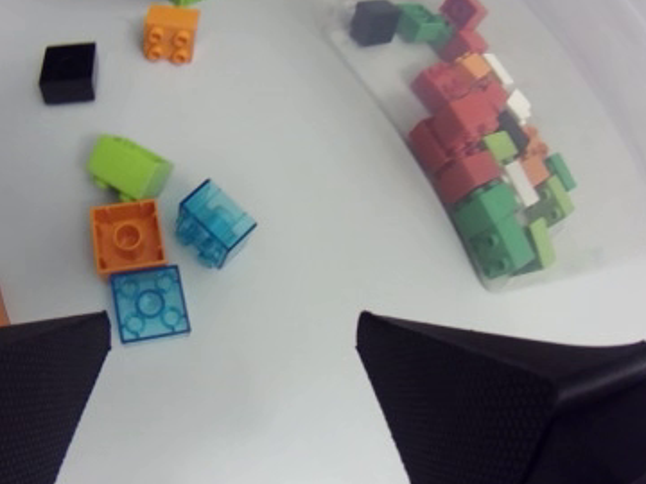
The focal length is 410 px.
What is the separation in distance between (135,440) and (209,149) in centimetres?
15.8

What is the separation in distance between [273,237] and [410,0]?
6.22 inches

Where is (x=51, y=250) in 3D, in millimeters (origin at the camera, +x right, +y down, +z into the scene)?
(-132, 6, 169)

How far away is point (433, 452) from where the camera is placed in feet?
0.236

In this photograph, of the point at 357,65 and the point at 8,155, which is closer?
the point at 8,155

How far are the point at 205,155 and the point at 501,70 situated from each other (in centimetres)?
16.6

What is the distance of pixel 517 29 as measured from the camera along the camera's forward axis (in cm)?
15.7

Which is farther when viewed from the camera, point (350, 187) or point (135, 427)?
point (350, 187)

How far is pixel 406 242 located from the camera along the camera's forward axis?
24.5 centimetres

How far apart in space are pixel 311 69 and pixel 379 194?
0.101m

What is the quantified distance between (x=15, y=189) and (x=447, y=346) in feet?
0.699

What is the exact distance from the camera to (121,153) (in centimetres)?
16.4

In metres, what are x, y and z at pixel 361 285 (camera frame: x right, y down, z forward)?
(0.022, 0.024, 0.225)

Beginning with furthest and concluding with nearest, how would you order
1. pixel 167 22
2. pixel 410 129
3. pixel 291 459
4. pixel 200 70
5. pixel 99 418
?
pixel 410 129 → pixel 200 70 → pixel 167 22 → pixel 291 459 → pixel 99 418

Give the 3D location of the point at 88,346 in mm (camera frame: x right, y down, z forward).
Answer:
(-55, 26, 84)

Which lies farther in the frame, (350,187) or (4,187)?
(350,187)

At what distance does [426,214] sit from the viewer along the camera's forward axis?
0.258m

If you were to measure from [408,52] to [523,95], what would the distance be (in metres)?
0.083

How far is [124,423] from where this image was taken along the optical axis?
0.518 feet

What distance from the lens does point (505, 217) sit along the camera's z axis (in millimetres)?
221

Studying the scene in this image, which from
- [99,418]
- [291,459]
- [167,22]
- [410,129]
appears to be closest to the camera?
[99,418]

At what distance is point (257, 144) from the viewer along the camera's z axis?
0.755ft

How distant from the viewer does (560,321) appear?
279mm
